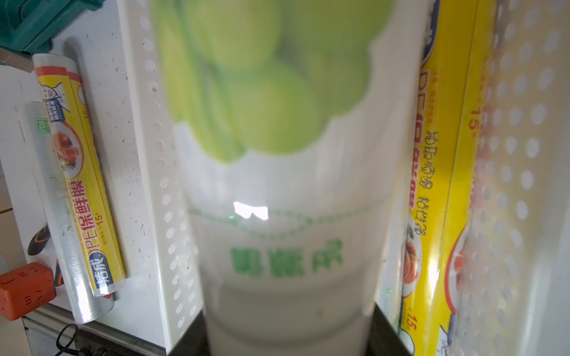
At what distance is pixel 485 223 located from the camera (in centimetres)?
13.9

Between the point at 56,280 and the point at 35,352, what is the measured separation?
254 mm

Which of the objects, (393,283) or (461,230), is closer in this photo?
(461,230)

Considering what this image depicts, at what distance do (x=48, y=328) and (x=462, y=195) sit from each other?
0.728 meters

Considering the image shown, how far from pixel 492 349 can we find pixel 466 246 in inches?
2.21

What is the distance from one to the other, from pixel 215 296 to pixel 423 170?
152mm

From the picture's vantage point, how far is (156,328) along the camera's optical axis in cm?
32.8

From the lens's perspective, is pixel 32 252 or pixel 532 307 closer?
pixel 532 307

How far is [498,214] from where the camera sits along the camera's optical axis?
12.8cm

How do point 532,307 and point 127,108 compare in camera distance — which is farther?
point 127,108

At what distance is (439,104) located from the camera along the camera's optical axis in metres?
0.142

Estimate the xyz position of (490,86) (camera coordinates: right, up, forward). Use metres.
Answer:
(0.130, 0.054, 0.137)

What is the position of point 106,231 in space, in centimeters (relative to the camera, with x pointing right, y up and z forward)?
(-25.8, -7.2, 30.5)

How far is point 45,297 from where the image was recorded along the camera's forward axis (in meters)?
0.402

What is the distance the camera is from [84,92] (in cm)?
28.9

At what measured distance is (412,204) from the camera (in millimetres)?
162

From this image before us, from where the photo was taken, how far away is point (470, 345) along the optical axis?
148 millimetres
